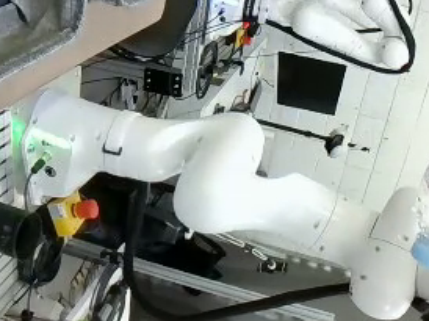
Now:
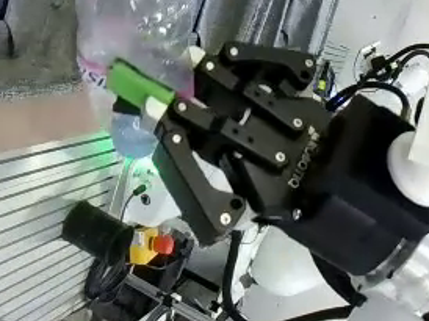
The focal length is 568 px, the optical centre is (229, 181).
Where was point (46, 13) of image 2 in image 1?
out of view
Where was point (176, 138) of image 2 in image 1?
moved
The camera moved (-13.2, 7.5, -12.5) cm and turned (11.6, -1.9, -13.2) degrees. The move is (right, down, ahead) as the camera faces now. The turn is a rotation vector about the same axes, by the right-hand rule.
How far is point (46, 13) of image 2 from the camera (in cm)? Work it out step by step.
In image 1: out of view, so can't triangulate
Estimated depth ≈ 42.4 cm
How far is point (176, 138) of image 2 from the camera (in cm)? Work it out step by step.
In image 1: it moved, so can't triangulate
Estimated depth ≈ 28.3 cm
